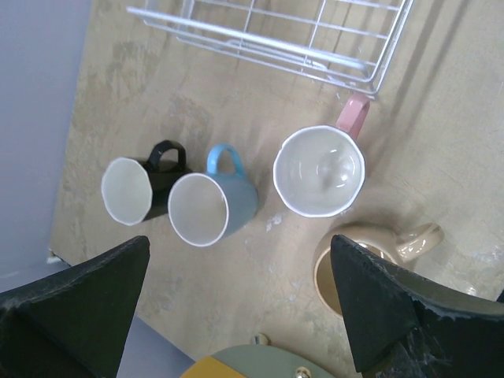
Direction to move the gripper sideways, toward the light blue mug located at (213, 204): left.
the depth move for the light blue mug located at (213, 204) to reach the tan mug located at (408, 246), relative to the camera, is closer
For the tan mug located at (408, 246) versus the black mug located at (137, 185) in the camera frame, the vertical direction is down.
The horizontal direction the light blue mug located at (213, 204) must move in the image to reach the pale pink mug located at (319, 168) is right.
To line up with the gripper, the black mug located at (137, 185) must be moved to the right in this image.
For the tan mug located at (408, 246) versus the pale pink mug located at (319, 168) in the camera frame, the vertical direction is down.
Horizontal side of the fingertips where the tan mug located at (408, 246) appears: right
